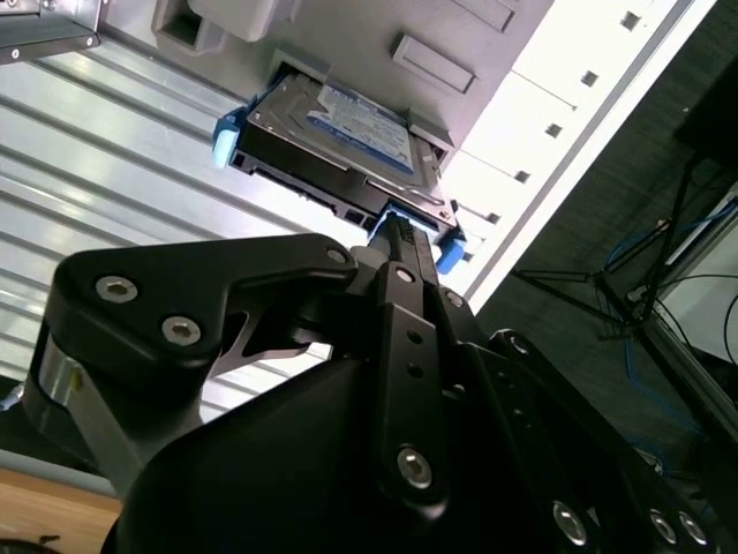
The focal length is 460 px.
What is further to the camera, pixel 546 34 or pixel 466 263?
pixel 466 263

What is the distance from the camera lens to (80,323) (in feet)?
0.23

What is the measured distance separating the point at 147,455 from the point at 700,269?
4.754 feet

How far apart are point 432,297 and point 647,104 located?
1.25 m

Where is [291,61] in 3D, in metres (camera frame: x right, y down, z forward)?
(-0.046, -0.126, 0.270)

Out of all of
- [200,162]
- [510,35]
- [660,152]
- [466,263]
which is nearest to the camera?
[510,35]

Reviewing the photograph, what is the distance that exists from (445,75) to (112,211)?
0.28 meters

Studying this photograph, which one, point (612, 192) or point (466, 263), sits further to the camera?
point (612, 192)

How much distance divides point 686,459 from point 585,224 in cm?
121.6

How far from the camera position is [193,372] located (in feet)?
0.23

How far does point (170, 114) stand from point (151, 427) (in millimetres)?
317

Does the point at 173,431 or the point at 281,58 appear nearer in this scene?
the point at 173,431

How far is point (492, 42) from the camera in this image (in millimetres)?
295

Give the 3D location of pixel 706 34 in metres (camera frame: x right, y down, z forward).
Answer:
(0.758, -0.537, 1.011)

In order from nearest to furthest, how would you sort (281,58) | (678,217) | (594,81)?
1. (281,58)
2. (594,81)
3. (678,217)

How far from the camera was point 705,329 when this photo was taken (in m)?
1.30

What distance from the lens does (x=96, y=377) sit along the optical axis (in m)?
0.07

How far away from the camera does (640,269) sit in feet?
4.29

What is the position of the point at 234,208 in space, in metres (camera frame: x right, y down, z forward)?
(-0.108, -0.054, 0.370)

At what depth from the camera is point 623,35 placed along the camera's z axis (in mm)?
300

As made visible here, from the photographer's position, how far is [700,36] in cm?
101.5

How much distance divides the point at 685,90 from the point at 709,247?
15.55 inches

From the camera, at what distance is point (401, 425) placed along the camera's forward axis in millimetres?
70
